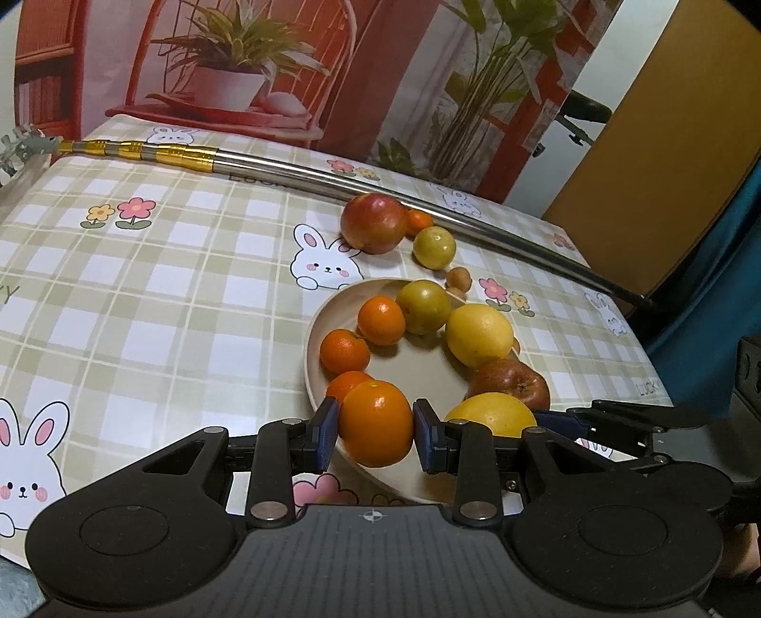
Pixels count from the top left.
<question>Distance of the yellow-green fruit at (479, 335) from the lens? [centimetres]</question>
<answer>Somewhere near 27.4 cm.</answer>
<question>How far should the jaws open to grab the red apple at (374, 222)? [centimetres]</question>
<answer>My estimate is 6.6 cm.</answer>
<question>How far off is the red apple at (374, 222) from whoever took this picture? [centimetres]</question>
<answer>It's 33.2 cm away.</answer>
<question>Identify the one closer to the camera: the plate at (418, 365) or the bright orange mandarin at (345, 351).</question>
<answer>The bright orange mandarin is in front.</answer>
